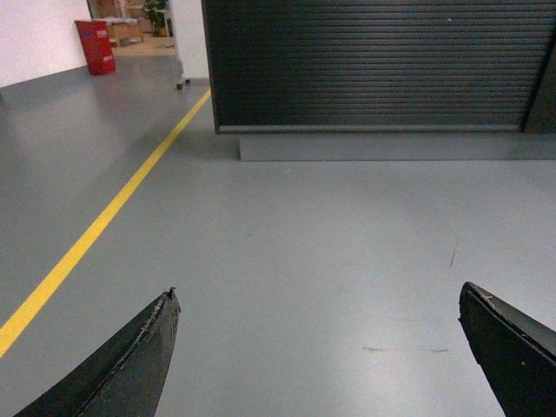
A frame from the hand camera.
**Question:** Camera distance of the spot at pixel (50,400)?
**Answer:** 6.5 centimetres

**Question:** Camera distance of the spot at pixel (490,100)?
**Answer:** 140.4 centimetres

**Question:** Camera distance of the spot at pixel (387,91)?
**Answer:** 138.3 centimetres

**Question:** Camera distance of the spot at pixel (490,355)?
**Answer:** 8.6 centimetres

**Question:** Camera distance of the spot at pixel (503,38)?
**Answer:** 129.3 centimetres

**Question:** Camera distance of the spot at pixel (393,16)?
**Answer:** 125.4 centimetres

